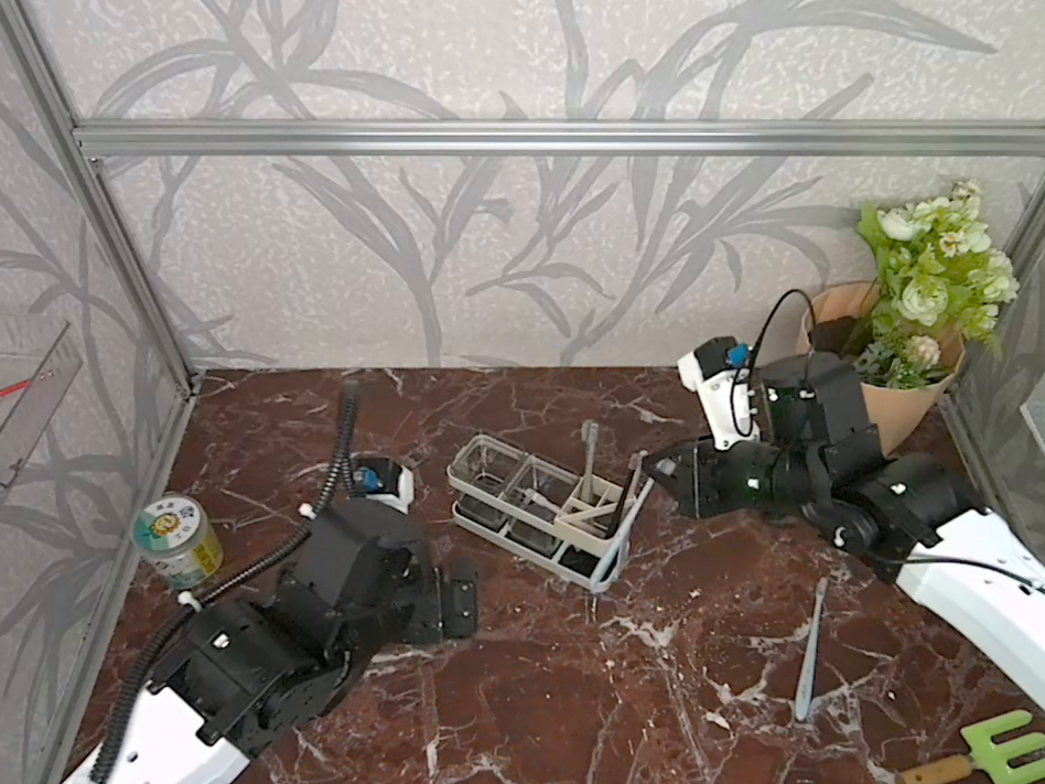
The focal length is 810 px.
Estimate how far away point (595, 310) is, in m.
1.19
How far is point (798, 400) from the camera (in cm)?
57.8
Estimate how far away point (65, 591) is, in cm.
98.4
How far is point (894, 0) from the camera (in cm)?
86.7
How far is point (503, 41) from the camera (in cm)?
89.9
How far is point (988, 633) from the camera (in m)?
0.49
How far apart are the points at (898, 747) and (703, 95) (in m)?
0.77
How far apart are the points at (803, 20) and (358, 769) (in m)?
0.94
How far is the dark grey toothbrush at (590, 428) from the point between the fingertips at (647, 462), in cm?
16.2
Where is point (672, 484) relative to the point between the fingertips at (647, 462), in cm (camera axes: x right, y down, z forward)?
1.7, 1.9, -3.9
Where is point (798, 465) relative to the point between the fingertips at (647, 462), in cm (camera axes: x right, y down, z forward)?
9.4, -0.1, -14.8
